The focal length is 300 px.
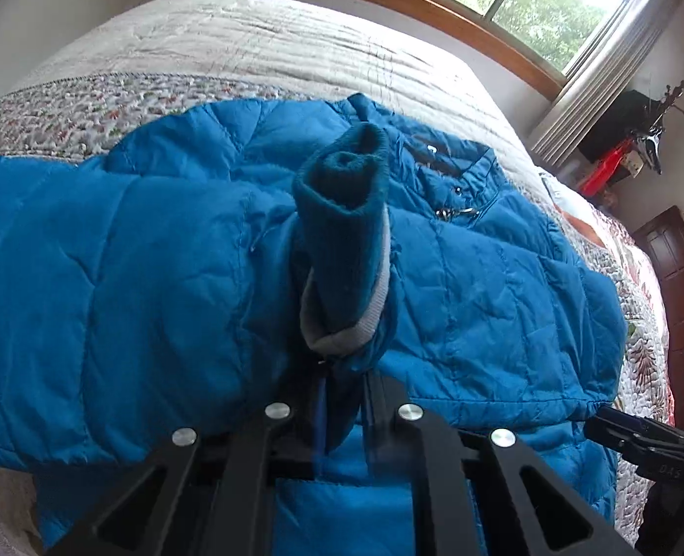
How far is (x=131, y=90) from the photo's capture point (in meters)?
0.23

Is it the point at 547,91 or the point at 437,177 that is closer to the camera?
the point at 437,177

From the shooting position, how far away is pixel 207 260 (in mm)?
122

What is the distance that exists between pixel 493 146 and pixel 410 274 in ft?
1.19

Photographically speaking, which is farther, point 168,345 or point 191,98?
point 191,98

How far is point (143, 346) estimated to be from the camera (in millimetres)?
106

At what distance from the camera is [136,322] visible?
0.11 m

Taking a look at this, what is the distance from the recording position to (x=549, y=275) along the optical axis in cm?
23.4

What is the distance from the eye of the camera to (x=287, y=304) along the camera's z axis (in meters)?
0.11

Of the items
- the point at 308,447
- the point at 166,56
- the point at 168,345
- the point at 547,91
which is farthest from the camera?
the point at 547,91

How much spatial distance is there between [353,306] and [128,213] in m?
0.13

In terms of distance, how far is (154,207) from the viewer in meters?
0.13

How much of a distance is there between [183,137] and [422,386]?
0.22 m

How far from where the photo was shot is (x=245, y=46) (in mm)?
342

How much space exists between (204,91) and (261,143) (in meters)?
0.15

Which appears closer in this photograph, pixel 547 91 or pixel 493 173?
pixel 493 173

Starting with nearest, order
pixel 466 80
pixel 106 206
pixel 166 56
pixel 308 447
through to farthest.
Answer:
1. pixel 308 447
2. pixel 106 206
3. pixel 166 56
4. pixel 466 80

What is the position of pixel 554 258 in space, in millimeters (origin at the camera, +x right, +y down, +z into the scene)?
(230, -22, 268)

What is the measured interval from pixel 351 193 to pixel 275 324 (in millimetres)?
62

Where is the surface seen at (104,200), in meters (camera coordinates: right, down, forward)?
(-0.135, -0.044, 0.128)

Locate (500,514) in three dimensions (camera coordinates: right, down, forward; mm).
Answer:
(35, 52, 44)

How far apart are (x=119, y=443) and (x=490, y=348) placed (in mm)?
208

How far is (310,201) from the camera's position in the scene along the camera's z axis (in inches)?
2.54
